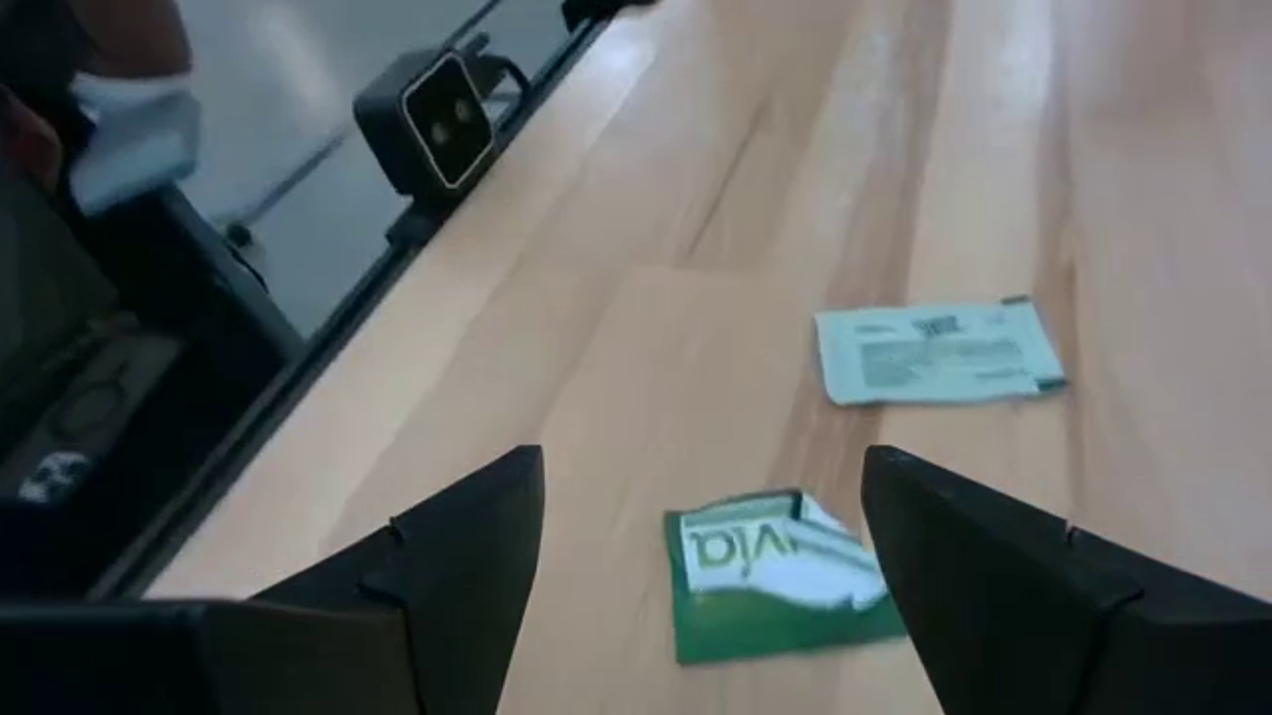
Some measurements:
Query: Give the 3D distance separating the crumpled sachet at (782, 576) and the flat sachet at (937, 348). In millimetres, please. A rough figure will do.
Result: 82 millimetres
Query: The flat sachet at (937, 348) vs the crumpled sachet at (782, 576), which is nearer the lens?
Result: the crumpled sachet
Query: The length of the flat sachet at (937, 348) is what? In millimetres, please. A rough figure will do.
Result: 64 millimetres
